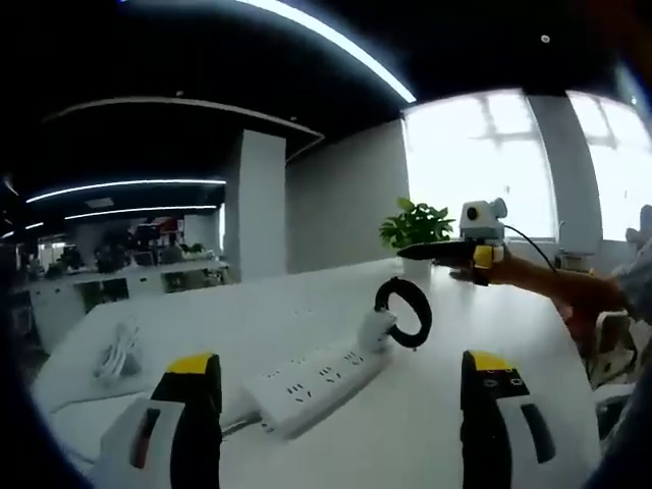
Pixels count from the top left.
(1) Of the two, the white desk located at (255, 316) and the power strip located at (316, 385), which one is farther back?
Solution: white desk
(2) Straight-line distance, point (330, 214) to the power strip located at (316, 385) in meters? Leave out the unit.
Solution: 3.08
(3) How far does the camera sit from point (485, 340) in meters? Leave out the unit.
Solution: 0.28
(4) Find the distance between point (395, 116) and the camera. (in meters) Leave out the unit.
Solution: 2.29
